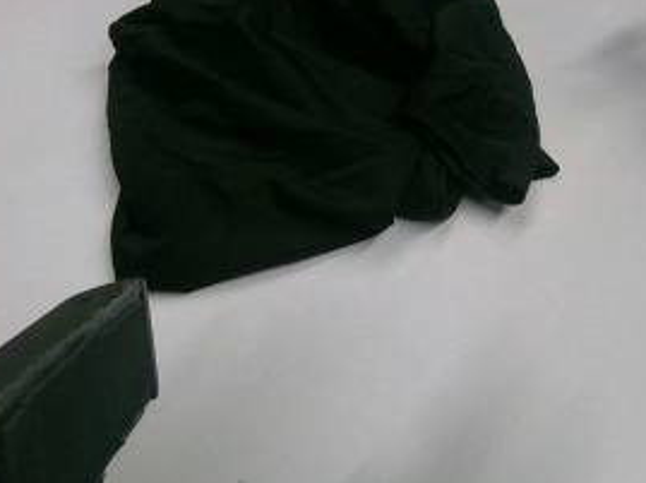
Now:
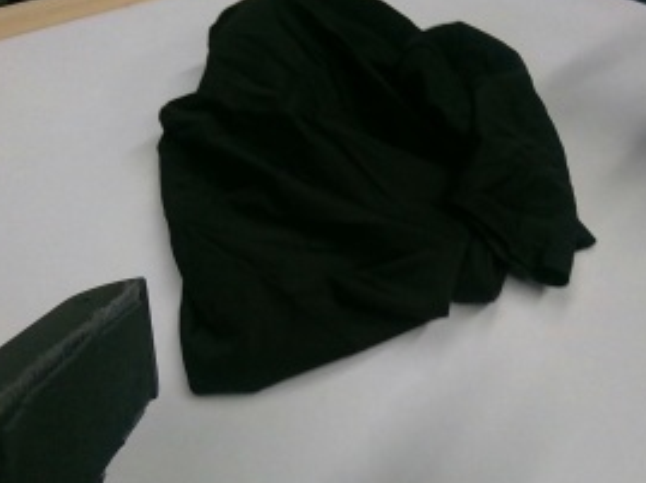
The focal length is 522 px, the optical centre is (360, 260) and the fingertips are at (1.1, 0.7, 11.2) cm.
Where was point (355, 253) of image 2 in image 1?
[302, 161]
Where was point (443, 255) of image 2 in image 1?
[390, 161]
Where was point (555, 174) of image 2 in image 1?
[519, 101]
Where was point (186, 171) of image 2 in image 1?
[134, 86]
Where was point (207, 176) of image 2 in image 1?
[156, 91]
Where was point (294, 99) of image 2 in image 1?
[245, 10]
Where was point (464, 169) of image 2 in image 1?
[418, 81]
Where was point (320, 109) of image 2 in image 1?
[273, 24]
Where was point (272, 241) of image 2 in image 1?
[216, 149]
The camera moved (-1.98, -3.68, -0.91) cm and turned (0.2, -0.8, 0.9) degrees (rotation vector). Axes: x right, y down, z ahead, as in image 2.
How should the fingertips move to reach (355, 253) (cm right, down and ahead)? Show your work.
Match in image 1: (302, 161)
Lens distortion: small
Without the rotation = (302, 161) rotated by (-0.2, 0.8, -0.9) degrees = (308, 164)
Shift in y = 164 - 253 = -89 px
Pixels from centre = 164 - 260 = -96 px
Depth = (focal length * move down - pixels from centre * move ahead) / shift = (522 * (-3.68) - (-96) * (-0.91)) / (-89) = (-1920.96 - 87.36) / (-89) = -2008.32 / (-89) = 22.6 cm
Right of the camera = (x - centre x) * depth / focal length = (355 - 360) * 22.6 / 522 = -0.2 cm
Down from the camera = (y - centre y) * depth / focal length = (253 - 260) * 22.6 / 522 = -0.3 cm
Offset = (right, down, depth) - fingertips = (-0.2, -0.3, 22.6) - (1.1, 0.7, 11.2) = (-1.3, -1.0, 11.4) cm
Between the fingers? no
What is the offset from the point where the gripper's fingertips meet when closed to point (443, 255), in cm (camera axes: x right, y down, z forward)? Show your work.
Match in image 1: (390, 161)
Lens distortion: small
Without the rotation = (390, 161) rotated by (-0.2, 0.8, -0.9) degrees = (396, 162)
Shift in y = 162 - 255 = -93 px
Pixels from centre = 162 - 260 = -98 px
Depth = (focal length * move down - pixels from centre * move ahead) / shift = (522 * (-3.68) - (-98) * (-0.91)) / (-93) = (-1920.96 - 89.18) / (-93) = -2010.14 / (-93) = 21.6 cm
Right of the camera = (x - centre x) * depth / focal length = (443 - 360) * 21.6 / 522 = 3.4 cm
Down from the camera = (y - centre y) * depth / focal length = (255 - 260) * 21.6 / 522 = -0.2 cm
Offset = (right, down, depth) - fingertips = (3.4, -0.2, 21.6) - (1.1, 0.7, 11.2) = (2.3, -0.9, 10.4) cm
Between the fingers? no
